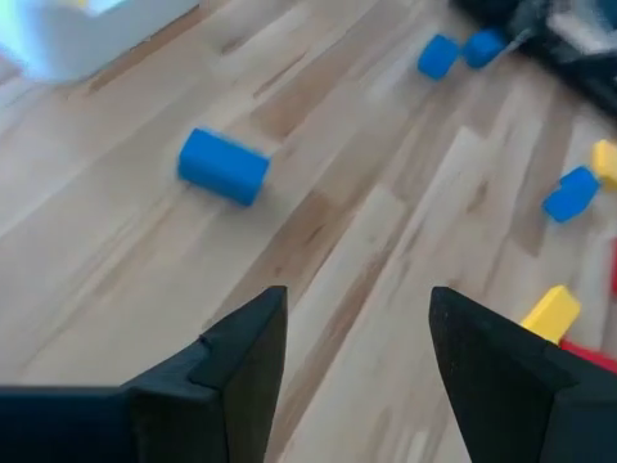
Measuring sideways from the small blue block at 441,52, which edge of the frame, right or left, could a ruler reach only in the longest distance? -> Left
In a selfie-style mirrored version of this photo, is the small blue block at 441,52 on the left side? -> Yes
To slide the white bin at 61,39 away from the centre of the photo, which side of it should you push on, right or left? -> Right
